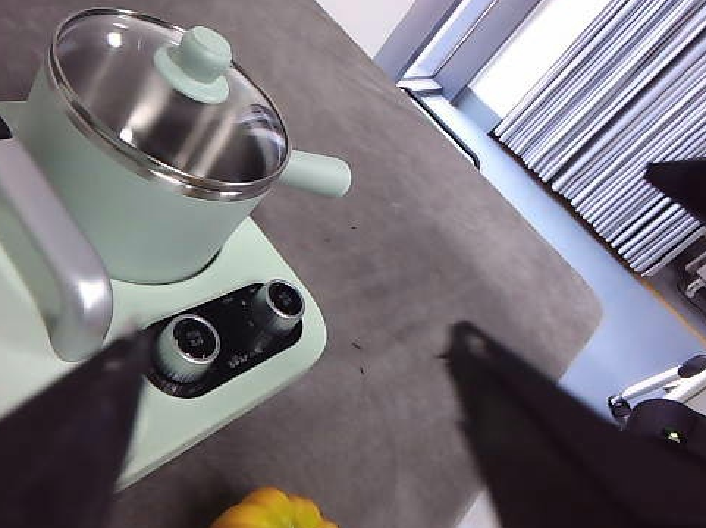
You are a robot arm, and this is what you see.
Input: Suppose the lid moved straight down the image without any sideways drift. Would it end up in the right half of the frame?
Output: no
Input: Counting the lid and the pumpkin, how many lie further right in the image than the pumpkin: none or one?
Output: none
